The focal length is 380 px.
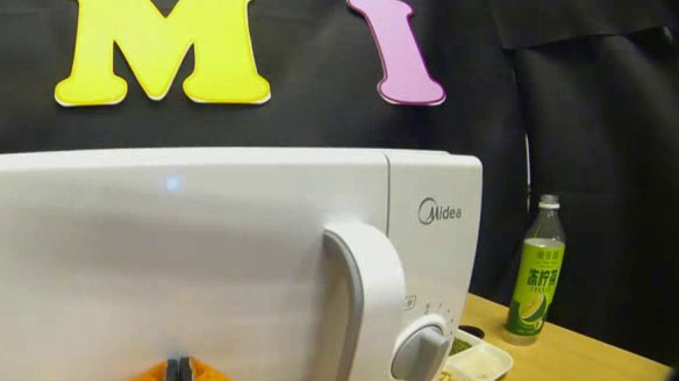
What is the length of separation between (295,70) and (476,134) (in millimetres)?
432

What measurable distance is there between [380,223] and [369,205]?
0.012m

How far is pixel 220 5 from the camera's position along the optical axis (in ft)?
1.790

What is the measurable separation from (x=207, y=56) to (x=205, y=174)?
49.4 centimetres

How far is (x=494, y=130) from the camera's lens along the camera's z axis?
2.716ft

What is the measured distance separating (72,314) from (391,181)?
14.5 cm

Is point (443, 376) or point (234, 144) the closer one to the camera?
point (443, 376)

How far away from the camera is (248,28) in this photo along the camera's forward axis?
0.570 metres

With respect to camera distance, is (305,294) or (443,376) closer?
(305,294)

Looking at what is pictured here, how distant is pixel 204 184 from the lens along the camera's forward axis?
12.4 cm

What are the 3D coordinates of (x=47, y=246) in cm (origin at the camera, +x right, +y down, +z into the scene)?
(-9.7, 2.2, 9.6)

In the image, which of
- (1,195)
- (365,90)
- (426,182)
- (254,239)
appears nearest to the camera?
(1,195)

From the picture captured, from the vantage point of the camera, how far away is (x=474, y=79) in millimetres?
803

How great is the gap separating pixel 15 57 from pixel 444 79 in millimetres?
790

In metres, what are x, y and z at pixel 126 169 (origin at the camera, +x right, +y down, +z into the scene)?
(-0.071, -0.009, 0.109)

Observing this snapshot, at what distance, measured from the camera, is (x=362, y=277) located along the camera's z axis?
133 mm

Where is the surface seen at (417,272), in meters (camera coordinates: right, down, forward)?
(0.042, 0.044, 0.181)

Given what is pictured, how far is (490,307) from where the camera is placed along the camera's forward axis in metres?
0.557

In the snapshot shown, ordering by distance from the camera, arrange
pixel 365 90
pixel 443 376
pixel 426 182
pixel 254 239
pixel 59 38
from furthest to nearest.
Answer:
pixel 365 90, pixel 59 38, pixel 443 376, pixel 426 182, pixel 254 239

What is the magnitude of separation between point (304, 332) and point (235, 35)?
564mm

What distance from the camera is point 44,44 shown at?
0.385 meters

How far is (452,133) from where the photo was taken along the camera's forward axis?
2.481 ft

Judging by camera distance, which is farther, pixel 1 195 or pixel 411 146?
pixel 411 146
